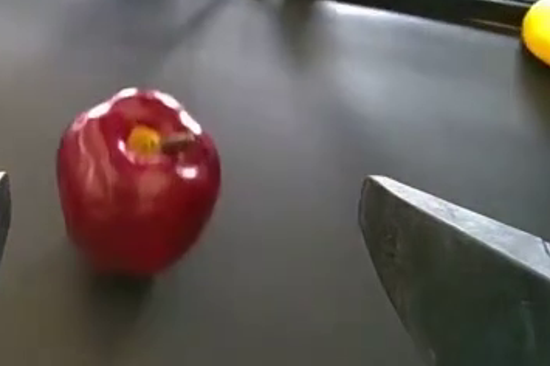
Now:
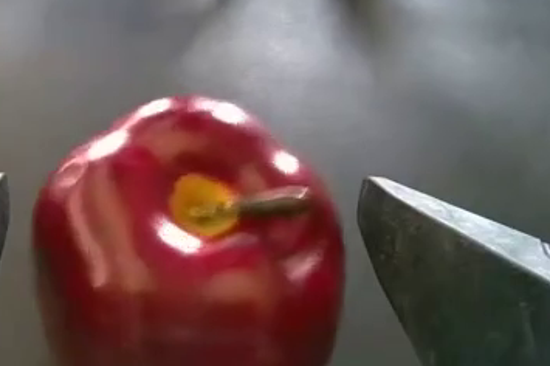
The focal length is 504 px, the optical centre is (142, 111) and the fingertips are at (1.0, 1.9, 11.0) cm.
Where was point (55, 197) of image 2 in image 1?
[70, 136]
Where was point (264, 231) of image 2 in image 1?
[172, 155]
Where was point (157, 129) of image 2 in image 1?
[126, 103]
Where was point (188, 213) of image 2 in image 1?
[137, 145]
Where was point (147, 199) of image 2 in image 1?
[118, 137]
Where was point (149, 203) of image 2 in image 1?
[119, 140]
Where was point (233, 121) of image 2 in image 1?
[172, 103]
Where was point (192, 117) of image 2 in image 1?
[150, 99]
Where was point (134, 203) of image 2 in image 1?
[111, 139]
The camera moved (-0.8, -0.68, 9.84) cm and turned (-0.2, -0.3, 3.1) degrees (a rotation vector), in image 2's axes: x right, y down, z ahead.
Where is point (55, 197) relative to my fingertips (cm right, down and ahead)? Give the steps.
Match in image 1: (70, 136)
Lens distortion: small
Without the rotation = (70, 136) rotated by (0.2, 0.3, -3.1) degrees = (74, 138)
Disparity in y = 138 - 197 = -59 px
Pixels from centre = 138 - 111 = 27 px
Depth = (focal length * move down - pixels from centre * move ahead) / disparity = (504 * (-0.68) - 27 * 9.84) / (-59) = (-342.72 - 265.68) / (-59) = -608.4 / (-59) = 10.3 cm
Right of the camera = (x - centre x) * depth / focal length = (55 - 142) * 10.3 / 504 = -1.8 cm
Down from the camera = (y - centre y) * depth / focal length = (197 - 111) * 10.3 / 504 = 1.8 cm
Offset = (right, down, depth) - fingertips = (-1.8, 1.8, 10.3) - (1.0, 1.9, 11.0) = (-2.8, -0.1, -0.7) cm
Between the fingers? maybe
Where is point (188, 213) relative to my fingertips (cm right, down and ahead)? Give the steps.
Match in image 1: (137, 145)
Lens distortion: small
Without the rotation = (137, 145) rotated by (0.2, 0.3, -3.1) degrees = (141, 143)
Disparity in y = 143 - 213 = -70 px
Pixels from centre = 143 - 111 = 32 px
Depth = (focal length * move down - pixels from centre * move ahead) / disparity = (504 * (-0.68) - 32 * 9.84) / (-70) = (-342.72 - 314.88) / (-70) = -657.6 / (-70) = 9.4 cm
Right of the camera = (x - centre x) * depth / focal length = (188 - 142) * 9.4 / 504 = 0.9 cm
Down from the camera = (y - centre y) * depth / focal length = (213 - 111) * 9.4 / 504 = 1.9 cm
Offset = (right, down, depth) - fingertips = (0.9, 1.9, 9.4) - (1.0, 1.9, 11.0) = (-0.1, 0.0, -1.6) cm
Between the fingers? yes
